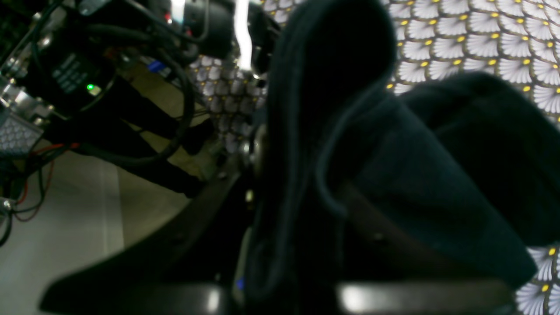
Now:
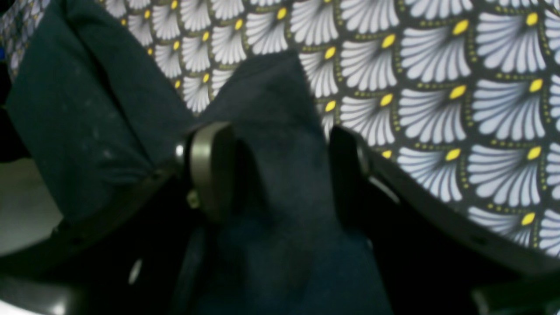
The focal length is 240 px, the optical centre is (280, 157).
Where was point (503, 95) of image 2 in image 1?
out of view
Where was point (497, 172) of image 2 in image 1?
out of view
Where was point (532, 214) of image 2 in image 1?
out of view
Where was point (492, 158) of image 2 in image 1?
out of view
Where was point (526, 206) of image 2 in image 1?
out of view
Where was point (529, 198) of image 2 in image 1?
out of view
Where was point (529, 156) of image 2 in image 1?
out of view
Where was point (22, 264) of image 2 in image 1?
on the gripper
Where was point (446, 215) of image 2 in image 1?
on the gripper
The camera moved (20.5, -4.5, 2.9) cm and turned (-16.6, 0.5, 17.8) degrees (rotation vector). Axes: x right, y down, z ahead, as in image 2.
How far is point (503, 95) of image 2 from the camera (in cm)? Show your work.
Same point in image 1: out of view, so can't triangulate
Depth by eye: about 10.0 cm
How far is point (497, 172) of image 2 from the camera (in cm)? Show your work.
Same point in image 1: out of view, so can't triangulate
Depth by eye: about 10.2 cm
